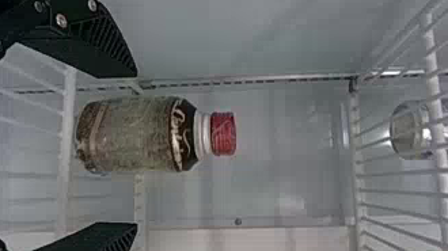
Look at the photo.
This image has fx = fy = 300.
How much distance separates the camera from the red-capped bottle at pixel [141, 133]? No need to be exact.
The camera is 23 centimeters from the red-capped bottle at pixel [141, 133].
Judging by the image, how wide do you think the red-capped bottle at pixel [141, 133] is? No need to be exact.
6 centimeters, roughly.
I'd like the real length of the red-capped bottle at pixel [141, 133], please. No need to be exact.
Approximately 13 centimeters.
